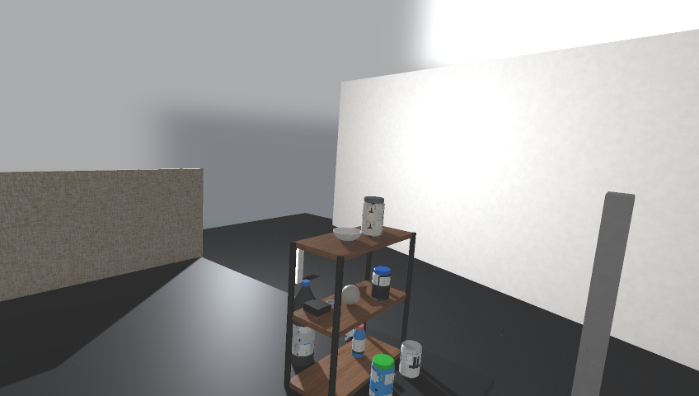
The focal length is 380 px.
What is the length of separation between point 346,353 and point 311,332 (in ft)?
0.606

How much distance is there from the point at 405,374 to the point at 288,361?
0.425 meters

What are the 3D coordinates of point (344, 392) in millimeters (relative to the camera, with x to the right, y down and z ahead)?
(-15, 632, 1225)

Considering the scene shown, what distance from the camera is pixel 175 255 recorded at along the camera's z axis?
7.729 ft

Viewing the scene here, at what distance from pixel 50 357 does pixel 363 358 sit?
3.647 ft

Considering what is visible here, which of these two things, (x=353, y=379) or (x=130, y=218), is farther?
(x=130, y=218)

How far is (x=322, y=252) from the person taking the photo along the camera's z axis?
111.8 cm

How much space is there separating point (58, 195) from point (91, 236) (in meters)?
0.260

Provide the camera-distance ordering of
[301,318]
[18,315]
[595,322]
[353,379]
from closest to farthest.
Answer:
1. [301,318]
2. [353,379]
3. [18,315]
4. [595,322]

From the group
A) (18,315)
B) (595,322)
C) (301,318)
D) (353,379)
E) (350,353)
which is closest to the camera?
(301,318)

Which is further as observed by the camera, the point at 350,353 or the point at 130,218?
the point at 130,218

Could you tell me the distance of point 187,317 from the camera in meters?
1.682

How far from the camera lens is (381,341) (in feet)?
5.217

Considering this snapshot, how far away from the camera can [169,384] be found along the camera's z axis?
1.230 metres

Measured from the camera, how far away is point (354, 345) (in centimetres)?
142.3

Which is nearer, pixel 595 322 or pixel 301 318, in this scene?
pixel 301 318

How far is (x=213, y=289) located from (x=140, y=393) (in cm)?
81.8

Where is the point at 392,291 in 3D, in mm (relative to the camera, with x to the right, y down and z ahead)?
(168, 364, 1464)

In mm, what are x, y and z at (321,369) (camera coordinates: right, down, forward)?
(-98, 609, 1339)

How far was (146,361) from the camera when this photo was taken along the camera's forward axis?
1.343 m

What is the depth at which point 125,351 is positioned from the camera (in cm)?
139.3

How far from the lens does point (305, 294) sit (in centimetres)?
135.5

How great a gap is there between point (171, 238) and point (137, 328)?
840 mm
